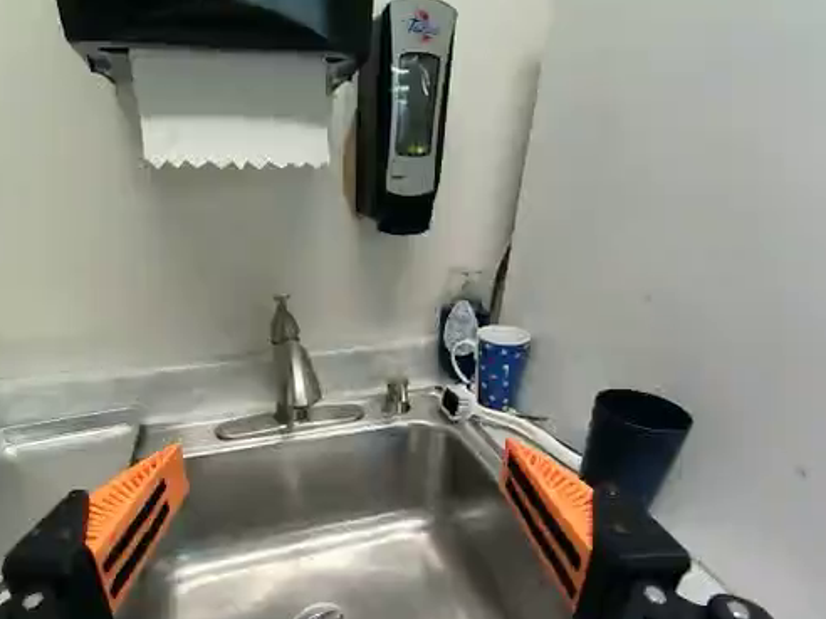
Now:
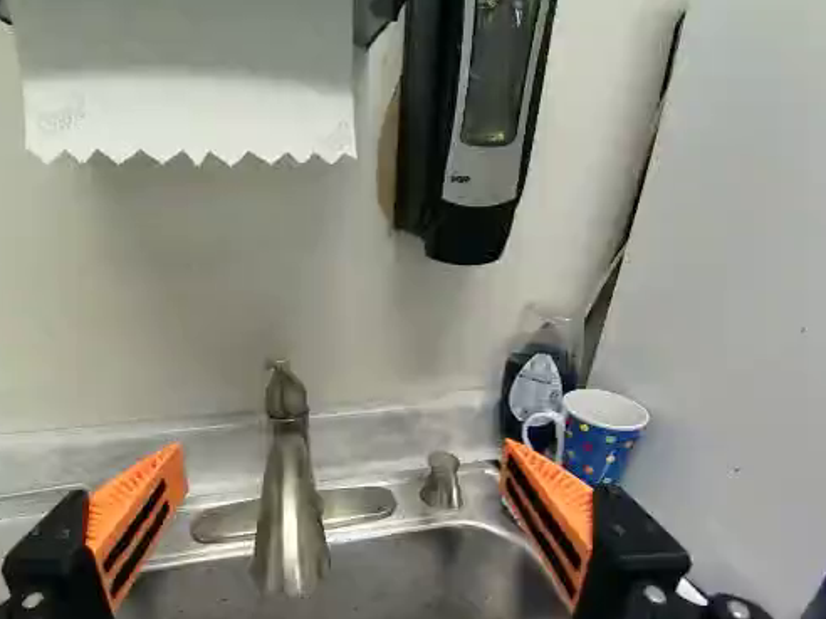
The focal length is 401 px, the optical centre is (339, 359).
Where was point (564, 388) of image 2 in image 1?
[479, 324]
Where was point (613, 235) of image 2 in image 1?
[506, 216]
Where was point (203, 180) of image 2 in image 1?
[222, 178]
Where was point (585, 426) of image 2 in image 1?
[488, 345]
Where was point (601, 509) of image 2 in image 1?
on the gripper
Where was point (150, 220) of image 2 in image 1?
[183, 206]
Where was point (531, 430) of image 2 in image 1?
[458, 358]
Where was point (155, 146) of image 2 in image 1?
[216, 158]
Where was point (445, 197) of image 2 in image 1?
[388, 189]
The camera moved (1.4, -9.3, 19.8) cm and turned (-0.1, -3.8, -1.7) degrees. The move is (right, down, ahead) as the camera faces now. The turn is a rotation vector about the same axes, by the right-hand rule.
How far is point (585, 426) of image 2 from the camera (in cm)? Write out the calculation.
Same point in image 1: (488, 345)
Lens distortion: small
Corrected for the turn = (488, 345) rotated by (0.1, 3.8, 1.7) degrees = (519, 349)
Parallax in y = 349 - 426 = -77 px
Pixels from centre = 349 - 359 = -10 px
Depth = (focal length * move down - pixels from centre * move ahead) / parallax = (401 * (-9.3) - (-10) * 19.8) / (-77) = (-3729.3 - (-198)) / (-77) = -3531.3 / (-77) = 45.9 cm
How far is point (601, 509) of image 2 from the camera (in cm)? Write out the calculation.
Same point in image 1: it moves with the camera, so can't triangulate
Depth by eye ~ 12.4 cm
